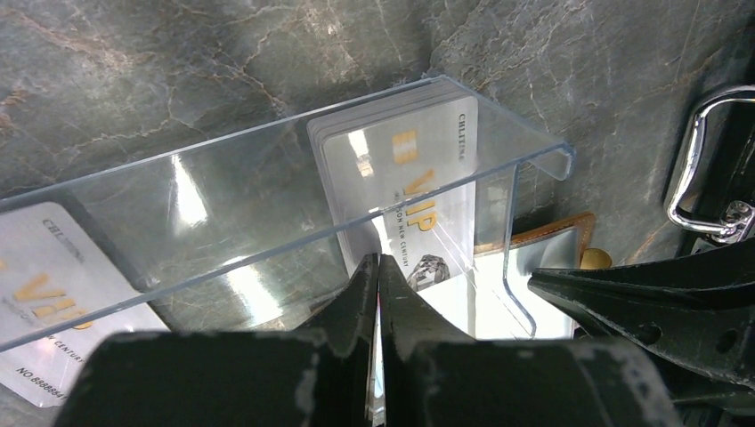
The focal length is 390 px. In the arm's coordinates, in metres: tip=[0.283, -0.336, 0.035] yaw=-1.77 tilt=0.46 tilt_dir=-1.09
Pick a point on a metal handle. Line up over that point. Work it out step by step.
Metal handle: pixel (737, 93)
Spot straight below the gripper: (370, 248)
Offset right in the picture ~ 0.192 m
Offset up in the picture ~ 0.043 m
Picture right, in the arm's axes = (cos(yaw), sin(yaw)) = (cos(-1.77), sin(-1.77)) = (-0.198, -0.980)
Picture up, in the arm's axes = (-sin(yaw), cos(yaw)) = (0.980, -0.198)
Move = offset right * picture right + offset up * picture up = 0.192 * (-0.198, -0.980) + 0.043 * (0.980, -0.198) = (0.004, -0.197) m
Goal = tip + move = (0.283, -0.336) + (0.004, -0.197) = (0.287, -0.533) m
Length of the move = sqrt(0.004**2 + (-0.197)**2) = 0.197 m
Already lined up (within 0.02 m)? 0.197 >= 0.02, so no
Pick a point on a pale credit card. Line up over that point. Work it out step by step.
Pale credit card: pixel (61, 280)
Spot straight below the gripper: (370, 248)
Offset right in the picture ~ -0.106 m
Offset up in the picture ~ 0.009 m, after correcting for the viewing angle (in raw pixels, the point is below the landing spot)
Picture right, in the arm's axes = (cos(yaw), sin(yaw)) = (cos(-1.77), sin(-1.77)) = (-0.198, -0.980)
Picture up, in the arm's axes = (-sin(yaw), cos(yaw)) = (0.980, -0.198)
Move = offset right * picture right + offset up * picture up = -0.106 * (-0.198, -0.980) + 0.009 * (0.980, -0.198) = (0.030, 0.102) m
Goal = tip + move = (0.283, -0.336) + (0.030, 0.102) = (0.313, -0.234) m
Length of the move = sqrt(0.030**2 + 0.102**2) = 0.106 m
Already lined up (within 0.02 m)? 0.106 >= 0.02, so no
